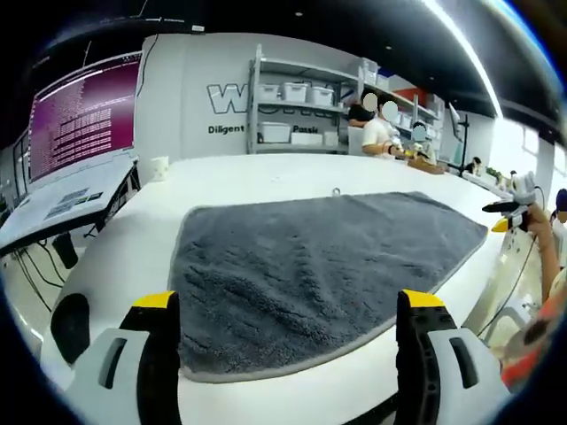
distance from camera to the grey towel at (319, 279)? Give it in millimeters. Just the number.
206
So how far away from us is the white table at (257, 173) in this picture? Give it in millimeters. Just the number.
667
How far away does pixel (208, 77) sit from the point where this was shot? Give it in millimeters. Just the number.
1968
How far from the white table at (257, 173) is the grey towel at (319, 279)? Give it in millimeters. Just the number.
531
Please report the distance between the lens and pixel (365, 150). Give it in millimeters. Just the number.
1488
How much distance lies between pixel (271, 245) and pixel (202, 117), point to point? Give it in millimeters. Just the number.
2651
